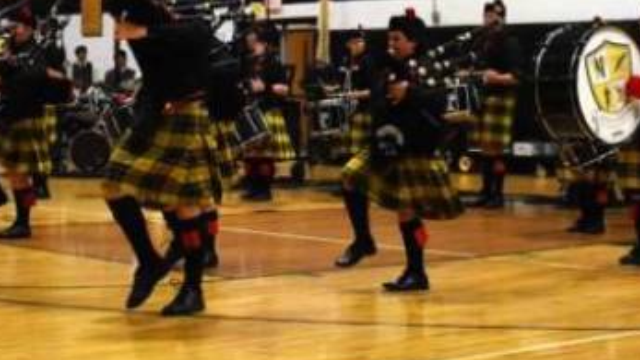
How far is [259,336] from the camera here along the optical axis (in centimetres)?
555

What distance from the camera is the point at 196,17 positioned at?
6.82 m

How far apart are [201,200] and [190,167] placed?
144 millimetres

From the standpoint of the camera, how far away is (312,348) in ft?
17.4

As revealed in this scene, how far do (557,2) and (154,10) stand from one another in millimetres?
8514

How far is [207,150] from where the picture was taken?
6.00 metres

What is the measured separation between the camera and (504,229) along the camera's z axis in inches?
379

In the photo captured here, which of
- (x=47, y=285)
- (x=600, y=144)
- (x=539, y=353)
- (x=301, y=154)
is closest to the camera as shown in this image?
(x=539, y=353)

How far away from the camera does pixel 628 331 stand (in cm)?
577

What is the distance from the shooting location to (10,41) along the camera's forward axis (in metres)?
9.09

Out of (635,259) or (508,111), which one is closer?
(635,259)

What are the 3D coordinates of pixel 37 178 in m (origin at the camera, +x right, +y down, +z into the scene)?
(-2.05, -0.01, 10.63)

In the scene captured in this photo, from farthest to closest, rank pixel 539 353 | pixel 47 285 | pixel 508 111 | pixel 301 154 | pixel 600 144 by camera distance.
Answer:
pixel 301 154 → pixel 508 111 → pixel 600 144 → pixel 47 285 → pixel 539 353

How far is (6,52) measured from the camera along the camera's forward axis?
9349 millimetres

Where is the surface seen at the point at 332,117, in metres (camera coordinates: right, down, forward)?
(0.10, -0.47, 11.08)

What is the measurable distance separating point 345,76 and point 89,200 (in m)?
2.60

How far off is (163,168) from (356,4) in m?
10.0

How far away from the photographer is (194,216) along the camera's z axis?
6015mm

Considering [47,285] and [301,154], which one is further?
[301,154]

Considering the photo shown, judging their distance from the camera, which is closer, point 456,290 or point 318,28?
point 456,290

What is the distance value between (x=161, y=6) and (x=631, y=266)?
10.3 ft

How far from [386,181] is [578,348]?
5.28 ft

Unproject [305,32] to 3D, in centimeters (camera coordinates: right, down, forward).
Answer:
(-16, -159, 1582)
